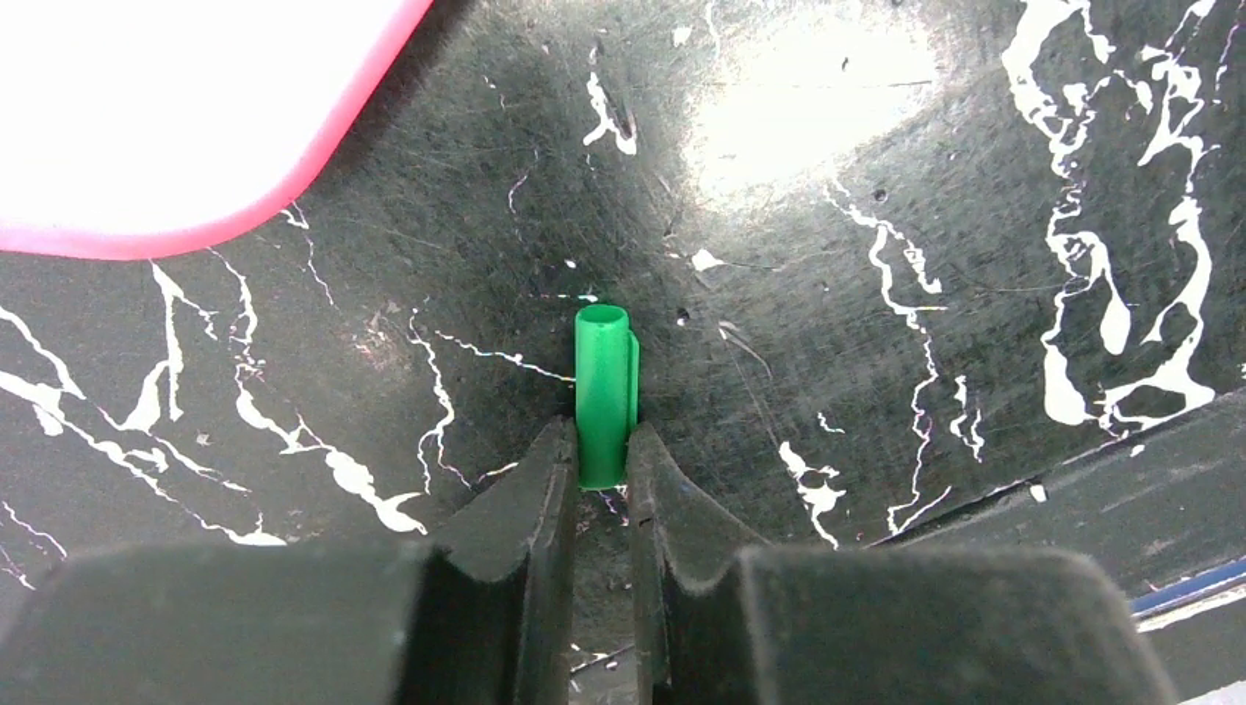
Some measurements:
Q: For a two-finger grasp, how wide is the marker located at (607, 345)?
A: 1.4 centimeters
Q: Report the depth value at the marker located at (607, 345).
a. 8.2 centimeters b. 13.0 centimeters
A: b
